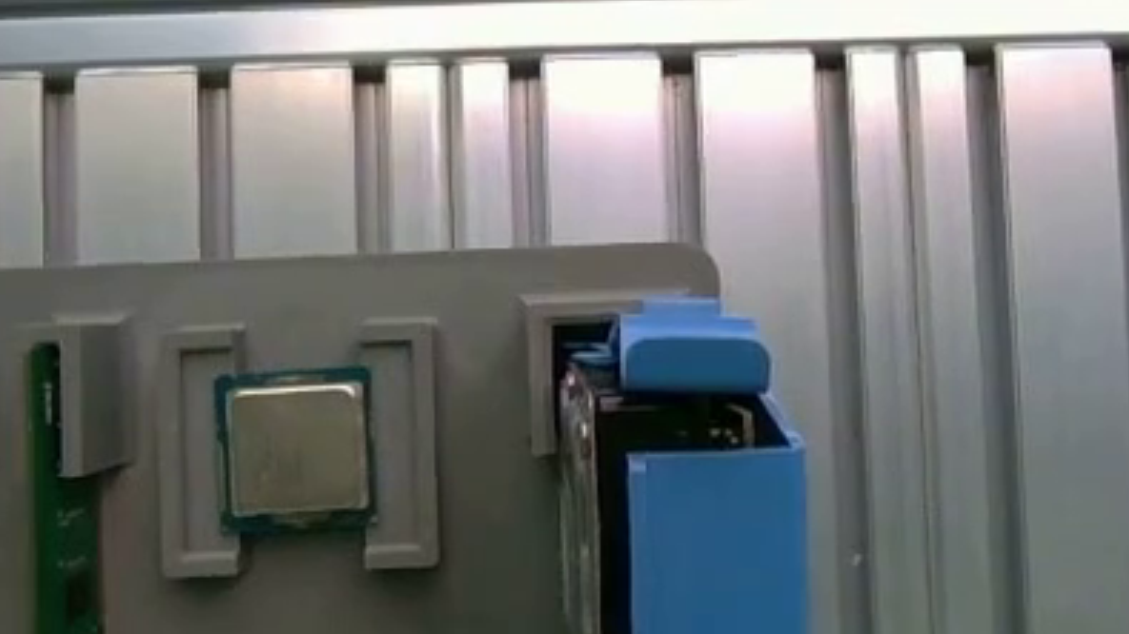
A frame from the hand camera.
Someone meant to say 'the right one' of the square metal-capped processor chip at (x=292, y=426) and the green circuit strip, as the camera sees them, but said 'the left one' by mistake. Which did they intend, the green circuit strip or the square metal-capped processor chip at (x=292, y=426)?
the square metal-capped processor chip
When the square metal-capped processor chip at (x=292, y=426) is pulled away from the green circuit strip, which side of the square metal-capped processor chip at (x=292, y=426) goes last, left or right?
left
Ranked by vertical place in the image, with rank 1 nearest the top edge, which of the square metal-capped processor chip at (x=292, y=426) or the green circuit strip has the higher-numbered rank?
the green circuit strip
